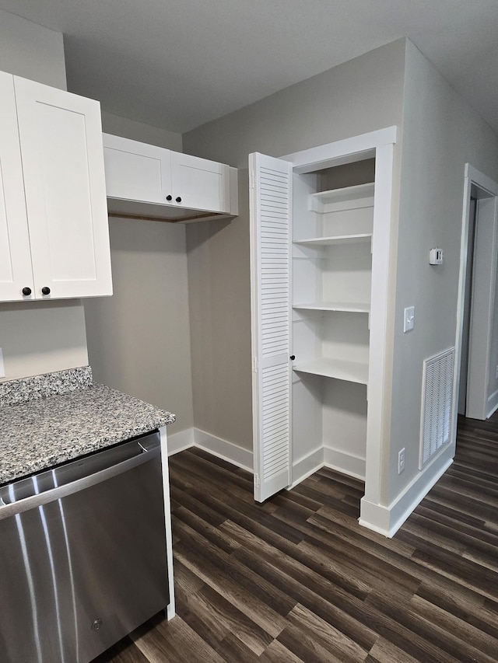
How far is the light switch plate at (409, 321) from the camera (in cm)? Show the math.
Endpoints: (408, 307), (407, 332)
Real size ≈ 14.8 cm
Apparent size = sqrt((408 - 407)^2 + (332 - 307)^2) = 25 px
Focal length ≈ 400 px
Depth = focal length * real size / apparent size = 400 * 14.8 / 25 = 236.8 cm
